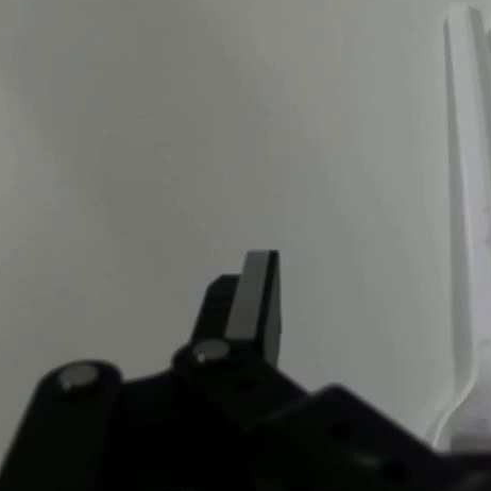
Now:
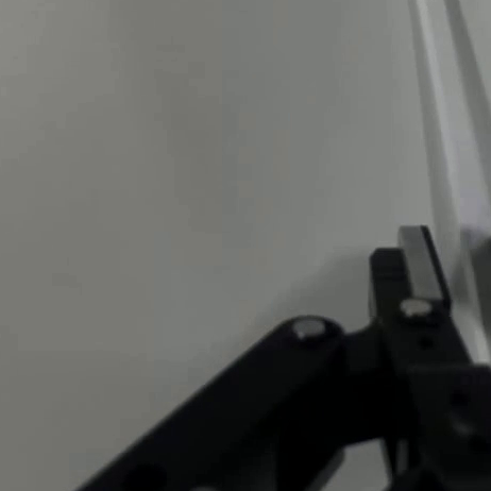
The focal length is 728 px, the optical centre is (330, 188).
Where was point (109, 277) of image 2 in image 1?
[98, 339]
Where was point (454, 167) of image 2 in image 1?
[338, 175]
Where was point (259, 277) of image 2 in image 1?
hidden
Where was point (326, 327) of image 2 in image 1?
on the gripper
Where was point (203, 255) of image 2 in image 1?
[165, 300]
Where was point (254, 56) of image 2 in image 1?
[160, 134]
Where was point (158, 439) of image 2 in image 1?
on the gripper
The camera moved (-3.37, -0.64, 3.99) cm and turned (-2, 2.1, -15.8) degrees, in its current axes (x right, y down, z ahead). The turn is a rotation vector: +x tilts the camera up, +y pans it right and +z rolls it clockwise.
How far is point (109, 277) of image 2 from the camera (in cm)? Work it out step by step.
Match in image 1: (98, 339)
Lens distortion: small
Corrected for the turn = (98, 339) rotated by (2, -2.1, 15.8) degrees = (40, 242)
Shift in x = 40 - 109 = -69 px
Pixels from centre = 40 - 330 = -290 px
Depth = (focal length · move right - pixels from centre · move ahead) / shift = (728 · (-3.37) - (-290) · 3.99) / (-69) = (-2453.36 - (-1157.1)) / (-69) = -1296.26 / (-69) = 18.8 cm
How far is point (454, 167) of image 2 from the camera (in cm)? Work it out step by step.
Match in image 1: (338, 175)
Lens distortion: small
Corrected for the turn = (338, 175) rotated by (2, -2.1, 15.8) degrees = (318, 149)
Shift in x = 318 - 454 = -136 px
Pixels from centre = 318 - 330 = -12 px
Depth = (focal length · move right - pixels from centre · move ahead) / shift = (728 · (-3.37) - (-12) · 3.99) / (-136) = (-2453.36 - (-47.88)) / (-136) = -2405.48 / (-136) = 17.7 cm
